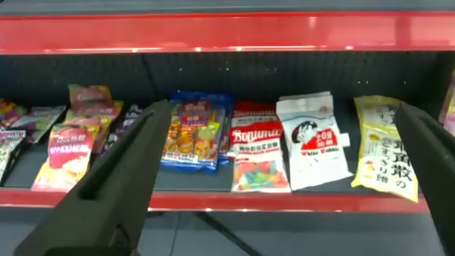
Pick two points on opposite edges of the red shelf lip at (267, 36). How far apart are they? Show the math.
Actual span ~ 3.8 cm
Edge pixels: (267, 13), (268, 50)
Apparent span = sqrt((268 - 267)**2 + (50 - 13)**2) = 37 px
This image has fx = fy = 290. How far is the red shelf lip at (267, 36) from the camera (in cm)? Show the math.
Distance = focal length * actual span / apparent span = 290 * 3.8 / 37 = 29.8 cm
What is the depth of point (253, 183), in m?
0.62
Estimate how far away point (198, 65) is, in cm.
72.3
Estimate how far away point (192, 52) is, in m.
0.70
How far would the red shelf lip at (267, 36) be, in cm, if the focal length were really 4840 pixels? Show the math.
Distance = focal length * actual span / apparent span = 4840 * 3.8 / 37 = 497.1 cm
